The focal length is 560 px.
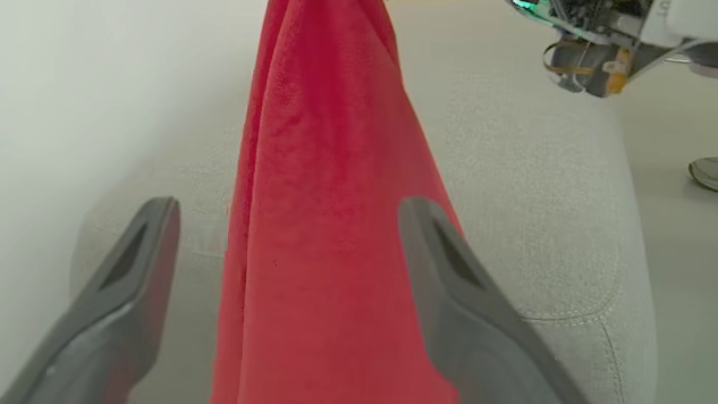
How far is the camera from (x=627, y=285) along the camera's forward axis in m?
0.45

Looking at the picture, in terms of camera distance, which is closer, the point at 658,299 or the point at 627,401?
the point at 627,401

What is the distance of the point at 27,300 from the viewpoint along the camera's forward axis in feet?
2.35

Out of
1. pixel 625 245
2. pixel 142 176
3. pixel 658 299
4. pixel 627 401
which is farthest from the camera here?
pixel 658 299

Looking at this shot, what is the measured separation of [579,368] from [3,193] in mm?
646

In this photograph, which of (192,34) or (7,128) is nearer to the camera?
(7,128)

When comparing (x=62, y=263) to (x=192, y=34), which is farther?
(x=192, y=34)

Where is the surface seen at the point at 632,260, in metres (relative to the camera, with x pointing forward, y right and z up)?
(0.480, 0.220, -0.046)

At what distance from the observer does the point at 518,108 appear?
2.074 feet

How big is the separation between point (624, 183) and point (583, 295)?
215 mm

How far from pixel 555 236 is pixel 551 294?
54 mm

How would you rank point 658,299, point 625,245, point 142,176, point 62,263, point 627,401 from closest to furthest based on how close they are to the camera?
point 627,401 < point 625,245 < point 142,176 < point 62,263 < point 658,299

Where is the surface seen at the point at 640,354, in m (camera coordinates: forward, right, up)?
(0.435, 0.202, -0.109)

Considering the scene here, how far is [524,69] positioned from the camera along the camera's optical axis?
0.74 m

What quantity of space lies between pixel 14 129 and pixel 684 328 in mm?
940

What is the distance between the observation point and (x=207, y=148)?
23.36 inches

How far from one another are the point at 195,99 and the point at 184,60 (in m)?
0.08

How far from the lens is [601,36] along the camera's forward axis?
0.18 m

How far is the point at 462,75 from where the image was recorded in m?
0.74

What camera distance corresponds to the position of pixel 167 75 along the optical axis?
91.5 centimetres

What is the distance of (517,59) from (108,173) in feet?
2.04

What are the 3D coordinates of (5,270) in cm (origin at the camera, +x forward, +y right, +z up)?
(67.6, -44.8, -9.0)

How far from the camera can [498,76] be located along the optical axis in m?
0.73
